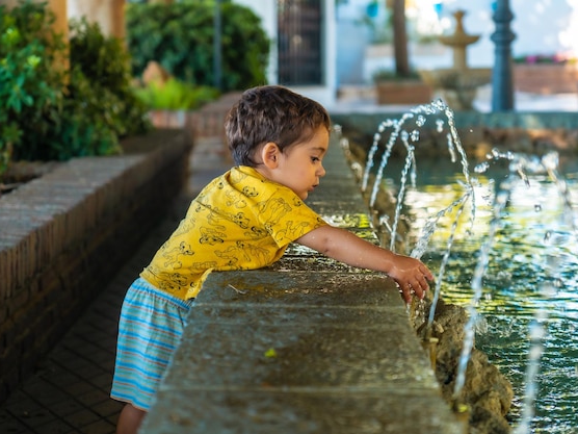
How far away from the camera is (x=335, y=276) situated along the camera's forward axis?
2.52 metres

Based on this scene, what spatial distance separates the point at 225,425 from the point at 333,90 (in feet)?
58.5

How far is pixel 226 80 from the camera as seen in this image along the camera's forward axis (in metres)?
13.6

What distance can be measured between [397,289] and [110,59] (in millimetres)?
5500

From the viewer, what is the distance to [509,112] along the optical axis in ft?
32.6

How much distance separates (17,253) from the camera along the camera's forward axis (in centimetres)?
334

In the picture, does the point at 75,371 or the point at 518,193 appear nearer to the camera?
the point at 75,371

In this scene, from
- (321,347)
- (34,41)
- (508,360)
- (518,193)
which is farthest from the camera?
(518,193)

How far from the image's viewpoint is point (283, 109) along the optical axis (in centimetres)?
250

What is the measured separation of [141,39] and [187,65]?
0.74 m

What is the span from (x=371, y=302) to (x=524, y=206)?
4215 mm

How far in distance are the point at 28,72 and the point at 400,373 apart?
4060 millimetres

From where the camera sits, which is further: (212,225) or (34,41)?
(34,41)

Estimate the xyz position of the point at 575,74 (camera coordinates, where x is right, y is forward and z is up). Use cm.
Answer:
(609, 1995, 303)

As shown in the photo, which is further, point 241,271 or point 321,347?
point 241,271

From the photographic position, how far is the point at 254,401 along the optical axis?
1618mm

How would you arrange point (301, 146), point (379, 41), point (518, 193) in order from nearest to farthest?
1. point (301, 146)
2. point (518, 193)
3. point (379, 41)

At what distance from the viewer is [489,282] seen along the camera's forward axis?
4.22 m

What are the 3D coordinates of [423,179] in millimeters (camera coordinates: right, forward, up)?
(1103, 7679, 307)

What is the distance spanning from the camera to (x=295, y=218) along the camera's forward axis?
8.04ft

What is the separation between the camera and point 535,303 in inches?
155

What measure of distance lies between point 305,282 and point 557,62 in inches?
791

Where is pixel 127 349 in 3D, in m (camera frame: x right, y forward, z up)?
(-0.44, 2.54, -0.36)
